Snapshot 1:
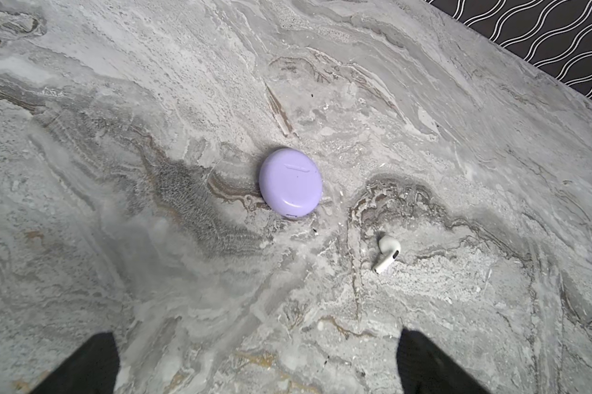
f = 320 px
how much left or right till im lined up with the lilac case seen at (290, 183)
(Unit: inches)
right: 1.0 in
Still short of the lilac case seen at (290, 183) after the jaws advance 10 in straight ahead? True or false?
false
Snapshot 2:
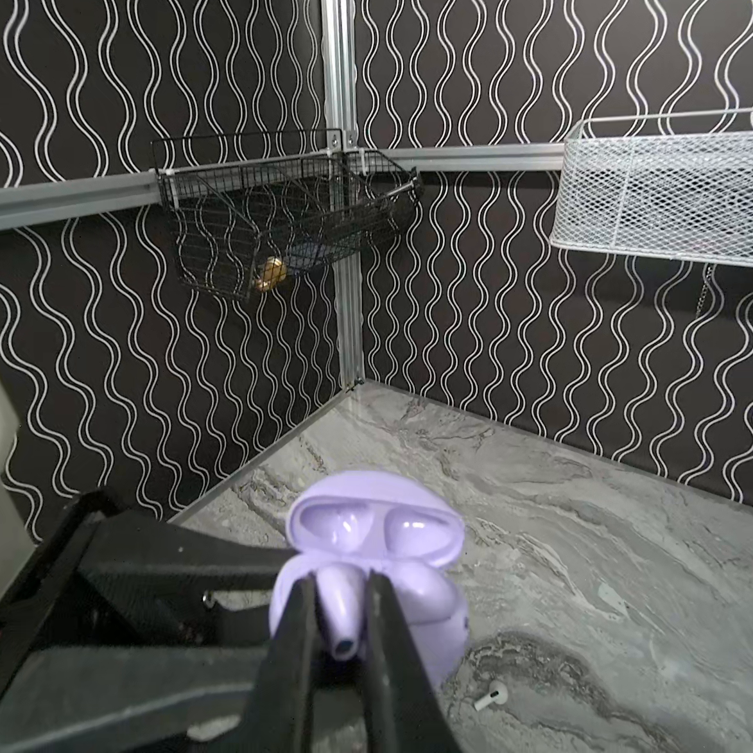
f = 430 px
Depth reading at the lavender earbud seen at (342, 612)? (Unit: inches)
about 3.3 in
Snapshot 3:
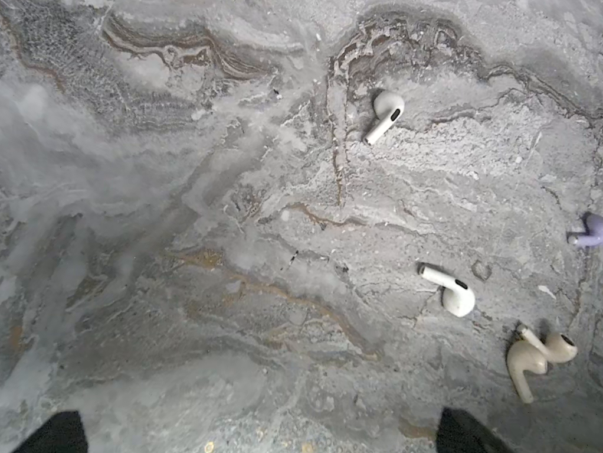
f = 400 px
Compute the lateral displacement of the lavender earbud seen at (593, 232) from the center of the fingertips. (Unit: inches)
right: 8.7 in
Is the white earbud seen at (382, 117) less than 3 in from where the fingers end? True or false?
false
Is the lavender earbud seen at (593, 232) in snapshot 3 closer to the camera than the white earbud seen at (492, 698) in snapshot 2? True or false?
true
